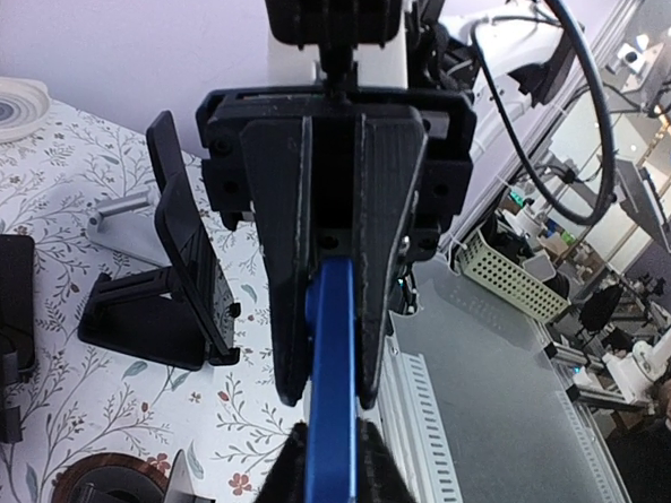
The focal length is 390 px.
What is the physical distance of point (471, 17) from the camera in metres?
0.270

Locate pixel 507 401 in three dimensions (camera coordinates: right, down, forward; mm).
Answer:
(253, 223, 503)

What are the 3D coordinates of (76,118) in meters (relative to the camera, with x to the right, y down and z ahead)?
(-0.404, -0.206, 0.483)

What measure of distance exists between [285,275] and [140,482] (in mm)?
217

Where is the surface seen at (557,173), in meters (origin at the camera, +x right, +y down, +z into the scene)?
(0.446, -0.154, 0.677)

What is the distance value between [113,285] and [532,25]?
0.440 m

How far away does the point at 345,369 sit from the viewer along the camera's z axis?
0.072 m

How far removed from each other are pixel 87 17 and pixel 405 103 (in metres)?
0.630

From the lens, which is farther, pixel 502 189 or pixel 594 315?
pixel 594 315

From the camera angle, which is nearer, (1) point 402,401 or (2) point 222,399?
(2) point 222,399

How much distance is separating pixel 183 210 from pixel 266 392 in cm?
17.9

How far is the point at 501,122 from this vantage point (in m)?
0.423

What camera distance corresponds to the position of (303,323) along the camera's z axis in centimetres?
9.4

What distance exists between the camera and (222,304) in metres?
0.313

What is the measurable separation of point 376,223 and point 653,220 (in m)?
0.690

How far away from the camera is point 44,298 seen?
270 millimetres

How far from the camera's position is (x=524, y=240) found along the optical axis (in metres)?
0.848

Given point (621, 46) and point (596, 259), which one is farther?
point (596, 259)

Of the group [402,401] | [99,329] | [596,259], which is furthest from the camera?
[596,259]

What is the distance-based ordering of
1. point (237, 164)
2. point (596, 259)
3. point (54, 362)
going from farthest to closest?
point (596, 259) > point (54, 362) > point (237, 164)

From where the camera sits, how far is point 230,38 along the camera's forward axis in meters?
0.517

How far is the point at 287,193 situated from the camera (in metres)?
0.104

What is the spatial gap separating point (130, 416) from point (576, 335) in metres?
3.502
